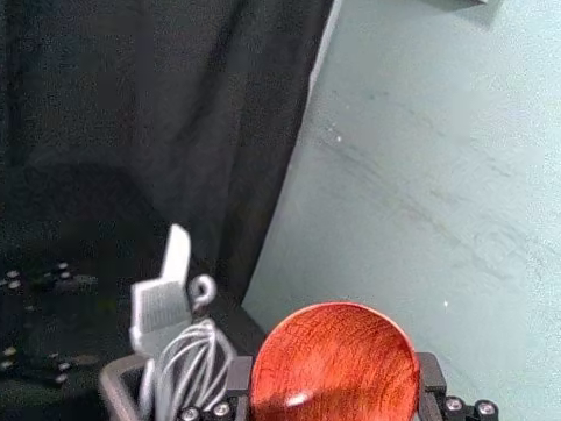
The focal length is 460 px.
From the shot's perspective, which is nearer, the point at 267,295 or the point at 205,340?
the point at 205,340

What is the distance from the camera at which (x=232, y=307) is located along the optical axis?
658 millimetres

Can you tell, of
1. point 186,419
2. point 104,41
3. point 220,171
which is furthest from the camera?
point 220,171

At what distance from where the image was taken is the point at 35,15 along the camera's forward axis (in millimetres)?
638

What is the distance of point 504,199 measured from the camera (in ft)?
2.156

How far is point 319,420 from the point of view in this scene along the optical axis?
0.153 meters

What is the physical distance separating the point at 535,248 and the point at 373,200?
28.1 centimetres

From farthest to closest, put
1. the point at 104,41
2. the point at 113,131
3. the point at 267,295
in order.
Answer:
the point at 267,295, the point at 113,131, the point at 104,41

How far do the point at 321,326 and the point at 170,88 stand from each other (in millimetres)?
730

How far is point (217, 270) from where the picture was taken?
1049 millimetres

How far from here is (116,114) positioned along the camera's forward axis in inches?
31.28

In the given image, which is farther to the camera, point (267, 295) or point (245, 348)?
point (267, 295)

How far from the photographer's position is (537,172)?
0.619 metres

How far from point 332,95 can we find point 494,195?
0.348 m

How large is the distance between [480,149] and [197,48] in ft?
1.613

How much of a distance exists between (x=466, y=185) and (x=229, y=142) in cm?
45.4

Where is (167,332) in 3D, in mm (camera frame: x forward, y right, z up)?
(291, -71, -76)

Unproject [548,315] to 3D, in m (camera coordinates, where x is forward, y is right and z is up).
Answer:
(0.635, 0.383, -0.151)

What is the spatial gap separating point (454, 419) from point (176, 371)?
0.207 meters

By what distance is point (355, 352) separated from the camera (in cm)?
15.6

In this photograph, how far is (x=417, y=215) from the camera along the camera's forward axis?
0.763 m

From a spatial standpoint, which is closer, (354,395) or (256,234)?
(354,395)

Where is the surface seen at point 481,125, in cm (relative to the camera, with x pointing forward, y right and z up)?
(66.5, 29.9, 12.7)
